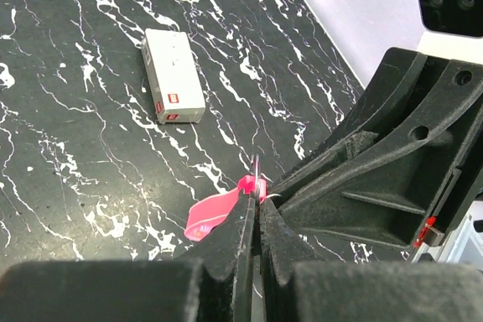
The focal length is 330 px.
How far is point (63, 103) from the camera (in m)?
0.355
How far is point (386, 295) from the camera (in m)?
0.032
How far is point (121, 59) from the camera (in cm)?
40.9
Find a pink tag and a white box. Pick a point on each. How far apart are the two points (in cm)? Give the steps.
Pink tag: at (211, 211), depth ≈ 20.0 cm
White box: at (170, 67), depth ≈ 40.1 cm
Difference in the image plane ≈ 16.5 cm
Depth difference = 40.1 − 20.0 = 20.1 cm
Distance = √(difference in the image plane² + depth difference²) = √(16.5² + 20.1²) = 26.0 cm
